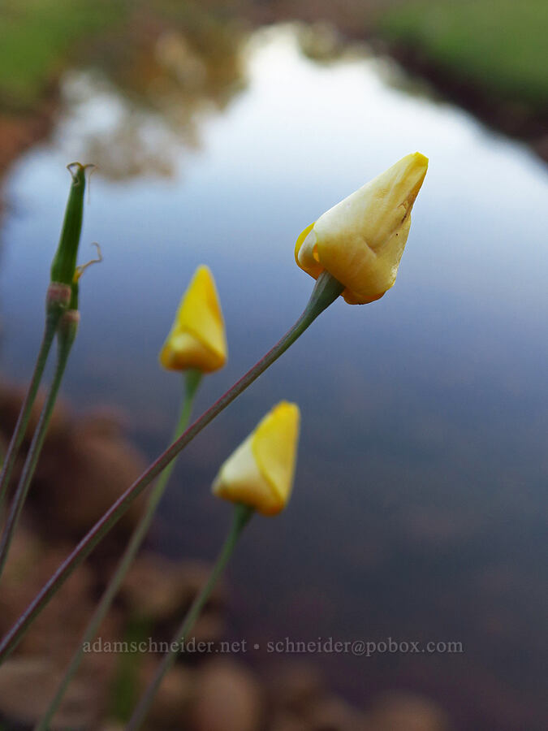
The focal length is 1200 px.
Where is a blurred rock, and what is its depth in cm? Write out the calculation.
Position in the image: (85, 479)
Opposite edges: (49, 531), (118, 434)
Apparent size = sqrt((118 - 49)**2 + (531 - 434)**2) = 119 px
True size ~ 14.0 cm
Depth = focal length * true size / apparent size = 1200 * 14.0 / 119 = 141.2 cm
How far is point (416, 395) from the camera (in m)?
1.713
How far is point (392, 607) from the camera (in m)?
1.375
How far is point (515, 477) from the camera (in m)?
1.537
